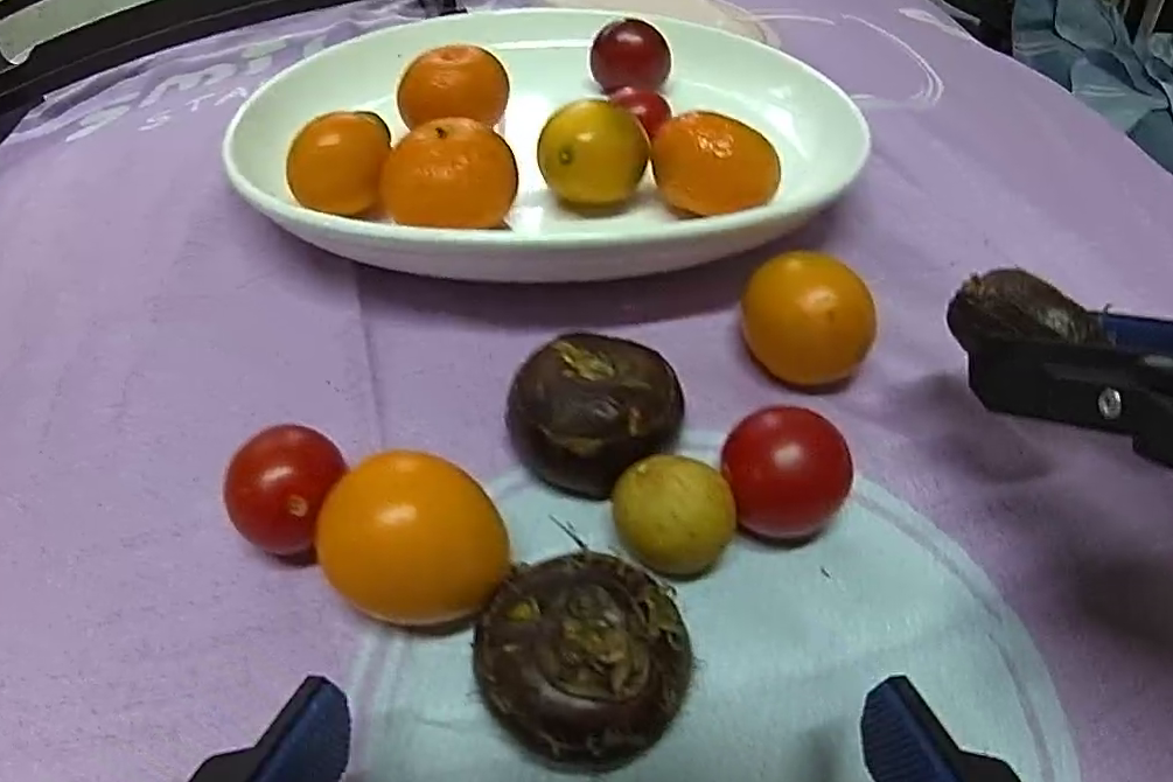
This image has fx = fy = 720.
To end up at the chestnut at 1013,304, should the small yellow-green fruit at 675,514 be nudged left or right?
right

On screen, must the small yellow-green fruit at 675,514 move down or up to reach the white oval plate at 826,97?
up

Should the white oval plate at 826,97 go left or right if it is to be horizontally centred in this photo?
left

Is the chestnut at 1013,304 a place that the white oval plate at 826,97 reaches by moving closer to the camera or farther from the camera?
closer

